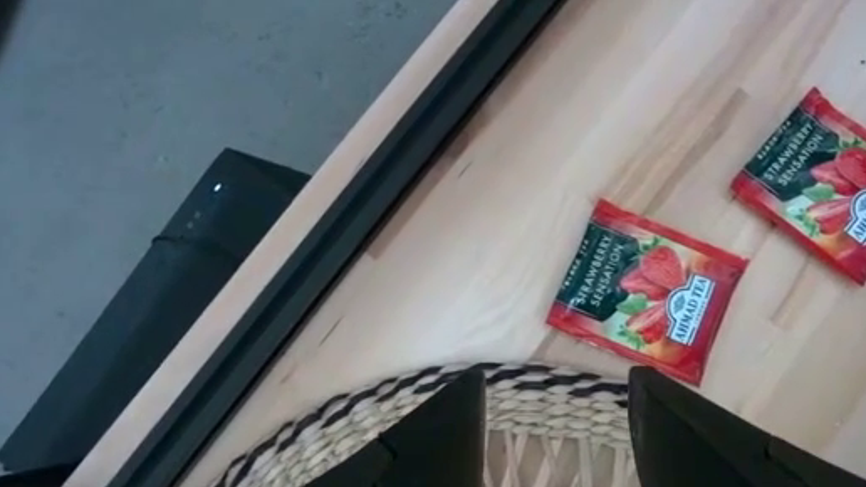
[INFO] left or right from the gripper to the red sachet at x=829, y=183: Right
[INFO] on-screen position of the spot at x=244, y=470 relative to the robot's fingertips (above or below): Below
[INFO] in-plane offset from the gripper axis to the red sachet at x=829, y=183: Right by 138mm and up by 21mm
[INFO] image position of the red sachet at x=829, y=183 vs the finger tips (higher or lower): Higher
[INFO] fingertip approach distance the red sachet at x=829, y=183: 158mm
